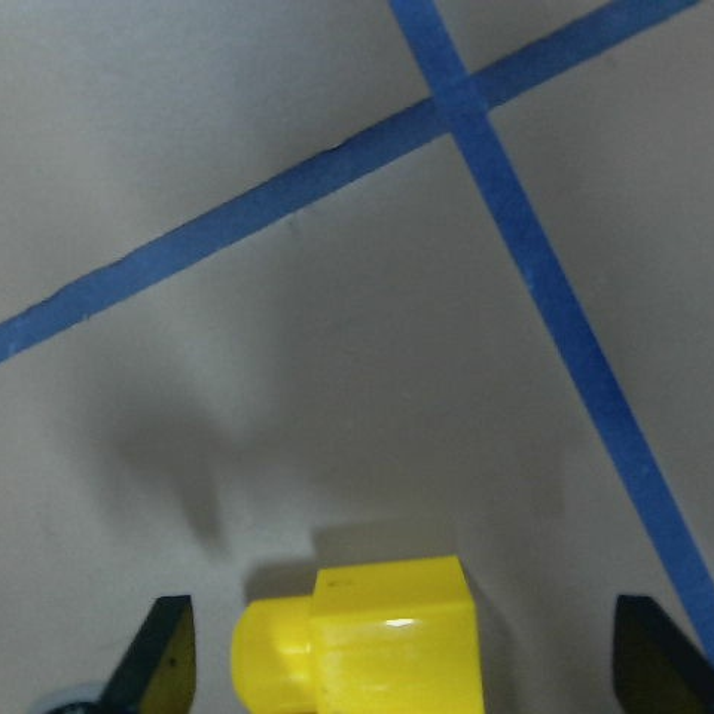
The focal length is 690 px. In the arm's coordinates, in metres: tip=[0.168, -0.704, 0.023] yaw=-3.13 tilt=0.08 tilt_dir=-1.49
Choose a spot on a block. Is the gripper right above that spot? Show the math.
Block: at (360, 640)
Going straight down, the gripper lands at: (408, 607)
Offset right in the picture ≈ -0.011 m
Offset up in the picture ≈ -0.006 m
Picture right, in the arm's axes = (cos(yaw), sin(yaw)) = (cos(-3.13), sin(-3.13)) = (-1.000, -0.012)
Picture up, in the arm's axes = (-sin(yaw), cos(yaw)) = (0.012, -1.000)
Move = offset right × picture right + offset up × picture up = -0.011 × (-1.000, -0.012) + (-0.006) × (0.012, -1.000) = (0.011, 0.006) m
Goal = tip + move = (0.168, -0.704) + (0.011, 0.006) = (0.179, -0.698) m
Length of the move = √(0.011² + 0.006²) = 0.013 m
Lined up (within 0.02 m)? 0.013 < 0.02, so yes
